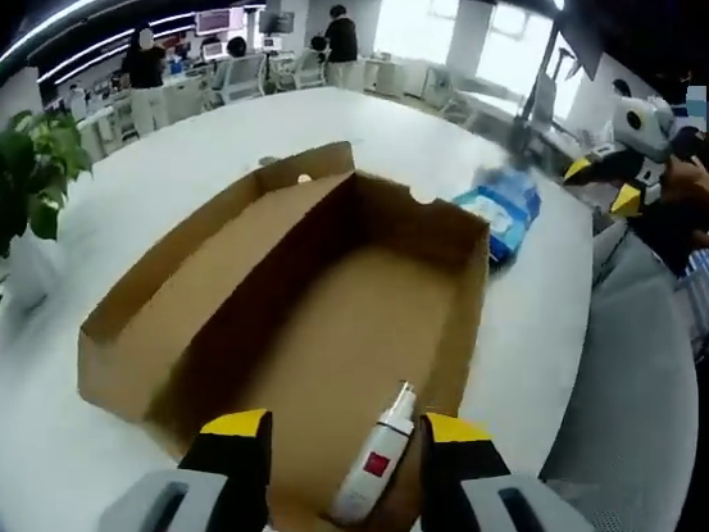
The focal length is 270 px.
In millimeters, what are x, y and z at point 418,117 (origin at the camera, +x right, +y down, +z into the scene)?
(219, -511, 805)

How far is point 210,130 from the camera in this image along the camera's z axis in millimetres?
605

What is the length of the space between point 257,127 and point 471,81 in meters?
4.091

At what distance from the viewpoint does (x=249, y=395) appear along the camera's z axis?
193 mm

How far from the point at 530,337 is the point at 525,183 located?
31.5 cm

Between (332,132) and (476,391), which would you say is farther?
(332,132)

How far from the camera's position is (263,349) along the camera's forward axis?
0.223 metres

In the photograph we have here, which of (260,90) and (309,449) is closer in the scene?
(309,449)

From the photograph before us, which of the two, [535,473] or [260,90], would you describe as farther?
[260,90]

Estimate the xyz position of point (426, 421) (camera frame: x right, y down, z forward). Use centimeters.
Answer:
(3.0, 6.3, 9.6)

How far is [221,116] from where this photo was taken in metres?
0.695

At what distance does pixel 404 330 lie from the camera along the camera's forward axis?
0.830 feet

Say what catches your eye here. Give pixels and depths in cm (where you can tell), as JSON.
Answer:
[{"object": "white desk", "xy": [53, 469]}, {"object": "shoe box", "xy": [309, 328], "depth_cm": 24.4}, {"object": "white spray bottle", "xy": [376, 457], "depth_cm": 15.0}]

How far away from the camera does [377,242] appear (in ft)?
1.055

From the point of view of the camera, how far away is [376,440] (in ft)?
0.520

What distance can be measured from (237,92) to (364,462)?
284.0 centimetres

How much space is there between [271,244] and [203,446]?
155 millimetres

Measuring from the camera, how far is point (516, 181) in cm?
43.2
